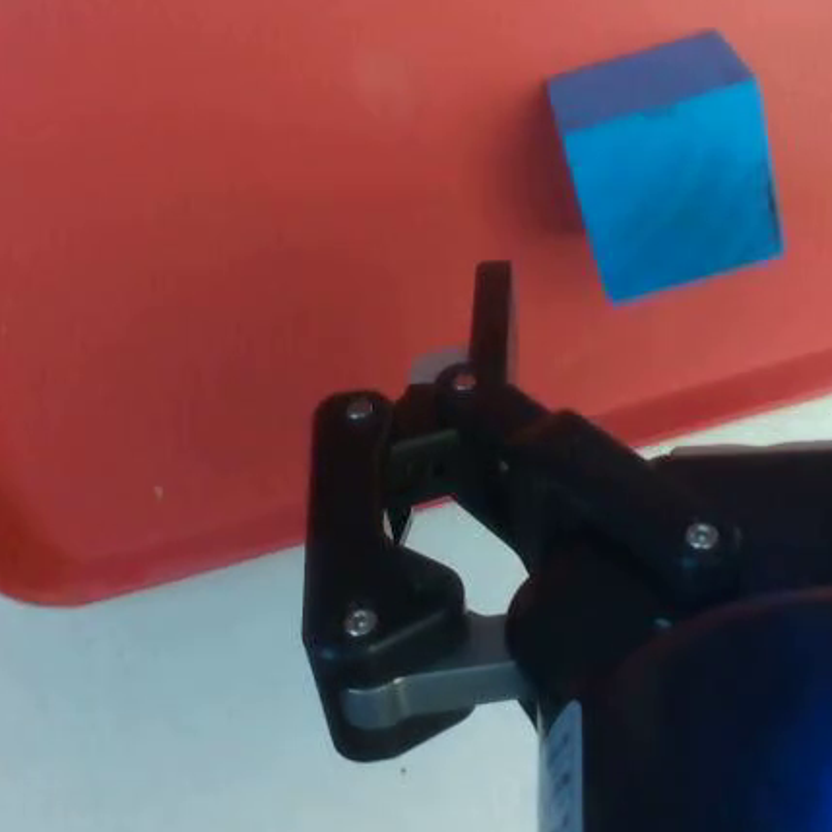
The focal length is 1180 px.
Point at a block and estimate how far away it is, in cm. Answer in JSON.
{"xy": [668, 165], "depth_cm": 29.5}
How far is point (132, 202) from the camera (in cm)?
33.9
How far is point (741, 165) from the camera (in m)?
0.295
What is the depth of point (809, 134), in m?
0.346
